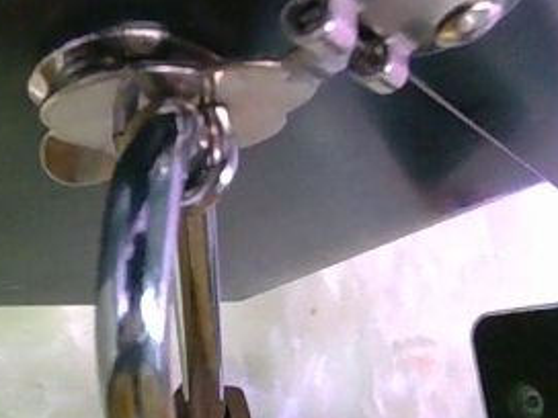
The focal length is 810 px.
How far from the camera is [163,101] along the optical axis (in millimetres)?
62

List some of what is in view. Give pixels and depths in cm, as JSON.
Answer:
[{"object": "metal hasp", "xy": [163, 85], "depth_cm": 6.2}]

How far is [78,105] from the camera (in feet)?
0.202

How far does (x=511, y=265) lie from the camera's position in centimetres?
68.9

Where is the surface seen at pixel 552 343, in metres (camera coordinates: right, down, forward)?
(0.058, 0.029, 0.180)

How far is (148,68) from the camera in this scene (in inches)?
2.36

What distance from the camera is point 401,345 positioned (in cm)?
39.0

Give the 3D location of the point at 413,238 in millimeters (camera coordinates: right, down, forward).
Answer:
(70, 16, 441)

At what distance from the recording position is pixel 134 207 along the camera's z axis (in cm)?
5.5

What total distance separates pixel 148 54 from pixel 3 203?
38mm

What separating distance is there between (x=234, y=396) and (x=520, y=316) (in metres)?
0.111

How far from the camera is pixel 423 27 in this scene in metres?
0.063

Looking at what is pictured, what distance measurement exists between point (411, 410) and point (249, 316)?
0.507ft

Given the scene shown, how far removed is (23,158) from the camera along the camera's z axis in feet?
0.259
